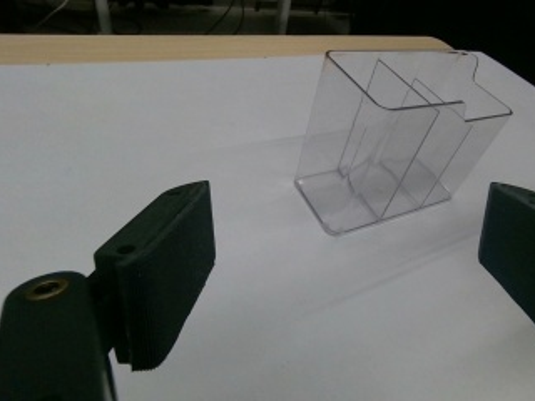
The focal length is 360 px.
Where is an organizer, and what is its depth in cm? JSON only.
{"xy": [407, 121], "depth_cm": 18.9}
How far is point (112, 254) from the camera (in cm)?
6.6
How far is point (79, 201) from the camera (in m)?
0.22
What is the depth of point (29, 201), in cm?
20.8
